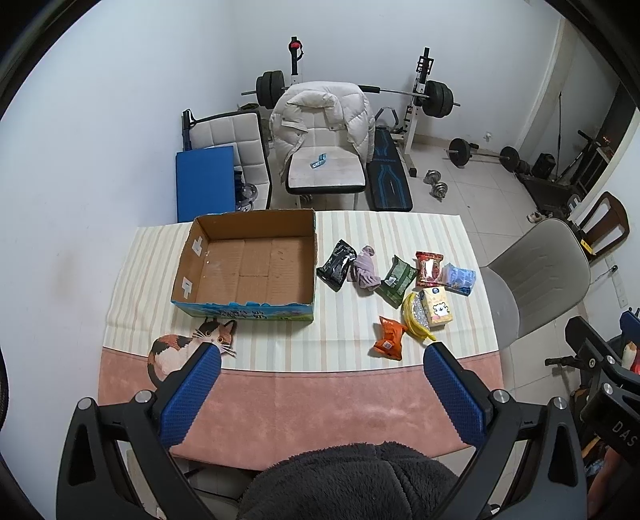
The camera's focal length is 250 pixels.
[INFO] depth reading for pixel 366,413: 0.48m.
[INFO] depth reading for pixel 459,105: 1.45m.
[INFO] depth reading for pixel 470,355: 0.53m.
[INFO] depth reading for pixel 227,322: 0.58m.
